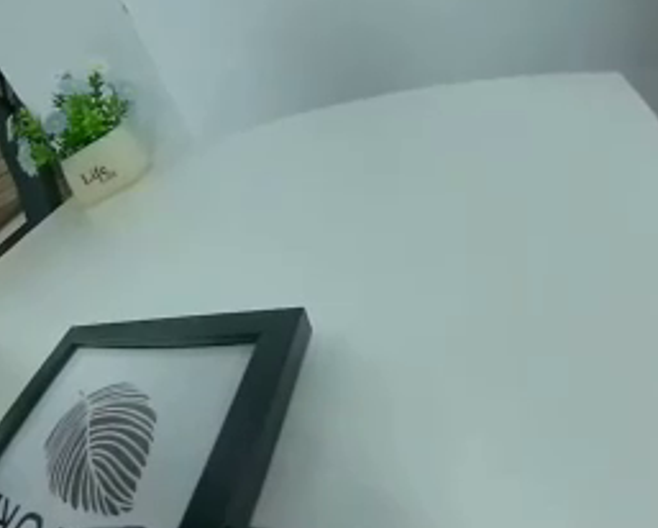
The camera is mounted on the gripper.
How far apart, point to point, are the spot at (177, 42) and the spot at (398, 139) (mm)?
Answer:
358mm
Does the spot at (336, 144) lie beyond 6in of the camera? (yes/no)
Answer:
yes
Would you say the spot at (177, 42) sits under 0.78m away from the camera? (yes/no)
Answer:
yes
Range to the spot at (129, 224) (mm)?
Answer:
365mm
